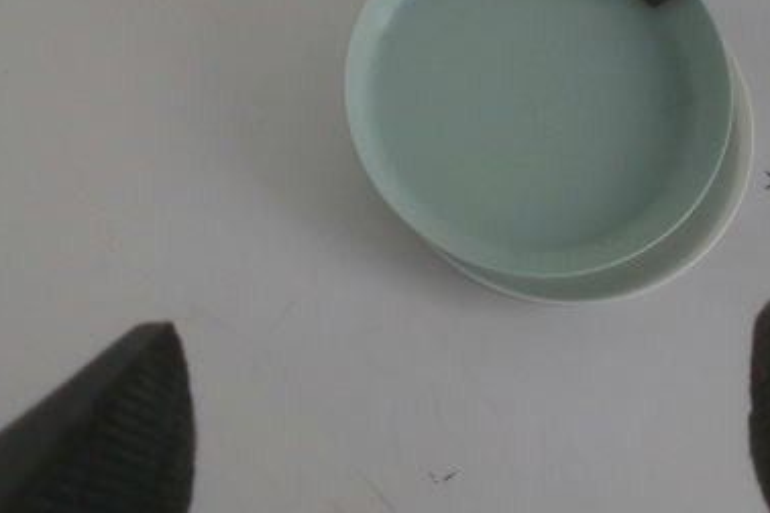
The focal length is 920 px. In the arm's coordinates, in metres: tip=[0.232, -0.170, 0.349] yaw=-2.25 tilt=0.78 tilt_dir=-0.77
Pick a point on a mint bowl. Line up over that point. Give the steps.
Mint bowl: at (522, 86)
Spot straight below the gripper: (407, 505)
Offset right in the image ~ 0.054 m
Offset up in the image ~ 0.181 m
Image right, in the arm's axes = (cos(yaw), sin(yaw)) = (cos(-2.25), sin(-2.25)) = (-0.628, -0.778)
Image up, in the arm's axes = (-sin(yaw), cos(yaw)) = (0.778, -0.628)
Move = offset right * image right + offset up * image up = 0.054 * (-0.628, -0.778) + 0.181 * (0.778, -0.628) = (0.107, -0.156) m
Goal = tip + move = (0.232, -0.170) + (0.107, -0.156) = (0.339, -0.326) m
Distance to move = sqrt(0.107**2 + (-0.156)**2) = 0.189 m
Lined up before moving (within 0.02 m)? 0.189 >= 0.02, so no
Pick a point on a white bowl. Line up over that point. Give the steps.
White bowl: at (728, 188)
Spot straight below the gripper: (407, 505)
Offset right in the image ~ 0.151 m
Offset up in the image ~ 0.133 m
Image right, in the arm's axes = (cos(yaw), sin(yaw)) = (cos(-2.25), sin(-2.25)) = (-0.628, -0.778)
Image up, in the arm's axes = (-sin(yaw), cos(yaw)) = (0.778, -0.628)
Move = offset right * image right + offset up * image up = 0.151 * (-0.628, -0.778) + 0.133 * (0.778, -0.628) = (0.009, -0.201) m
Goal = tip + move = (0.232, -0.170) + (0.009, -0.201) = (0.241, -0.371) m
Distance to move = sqrt(0.009**2 + (-0.201)**2) = 0.201 m
Lined up before moving (within 0.02 m)? 0.201 >= 0.02, so no
